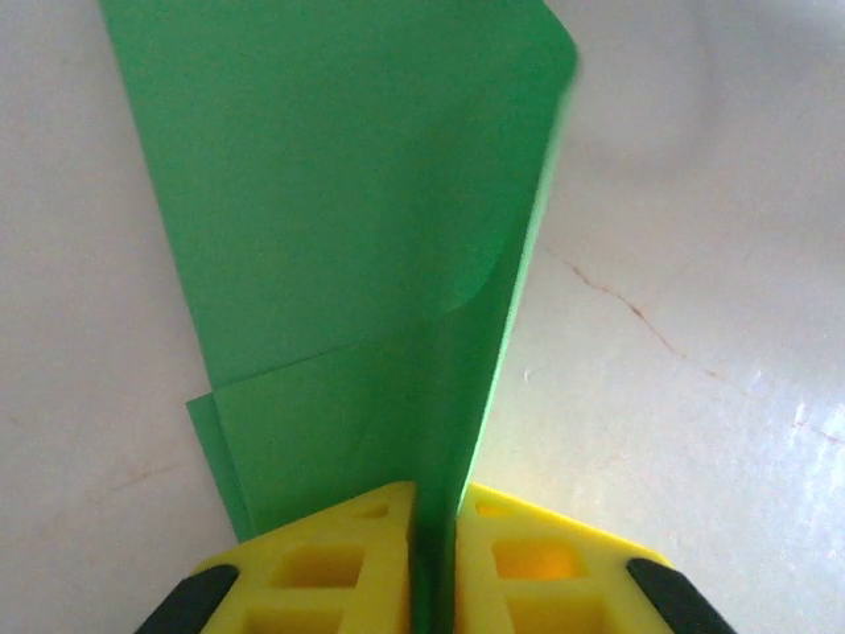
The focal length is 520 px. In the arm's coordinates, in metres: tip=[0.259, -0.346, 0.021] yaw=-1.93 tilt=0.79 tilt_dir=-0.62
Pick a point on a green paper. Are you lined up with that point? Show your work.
Green paper: pixel (347, 152)
Going straight down, the gripper lands at: (431, 509)
Error right in the image ≈ -0.018 m
Error up in the image ≈ 0.071 m
Image right, in the arm's axes = (cos(yaw), sin(yaw)) = (cos(-1.93), sin(-1.93)) = (-0.352, -0.936)
Image up, in the arm's axes = (-sin(yaw), cos(yaw)) = (0.936, -0.352)
Move = error right × image right + error up × image up = -0.018 × (-0.352, -0.936) + 0.071 × (0.936, -0.352) = (0.073, -0.008) m
Goal = tip + move = (0.259, -0.346) + (0.073, -0.008) = (0.332, -0.354) m
Length of the move = √(0.073² + (-0.008)²) = 0.073 m
Lined up (within 0.02 m)? 0.073 ≥ 0.02, so no
